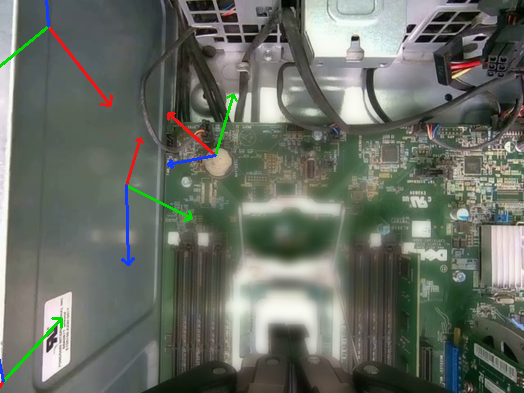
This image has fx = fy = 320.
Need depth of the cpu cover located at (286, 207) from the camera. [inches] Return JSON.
{"value_in": 8.9}
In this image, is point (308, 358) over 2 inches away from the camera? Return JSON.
{"value": true}
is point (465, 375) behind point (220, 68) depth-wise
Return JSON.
{"value": false}
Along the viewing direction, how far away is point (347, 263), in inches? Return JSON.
{"value_in": 9.0}
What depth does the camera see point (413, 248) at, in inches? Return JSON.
{"value_in": 9.0}
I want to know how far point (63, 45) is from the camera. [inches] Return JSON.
{"value_in": 4.9}
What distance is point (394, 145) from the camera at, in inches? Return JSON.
{"value_in": 9.1}
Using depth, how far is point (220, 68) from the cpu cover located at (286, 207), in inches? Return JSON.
{"value_in": 4.9}
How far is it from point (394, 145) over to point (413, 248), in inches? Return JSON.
{"value_in": 2.9}
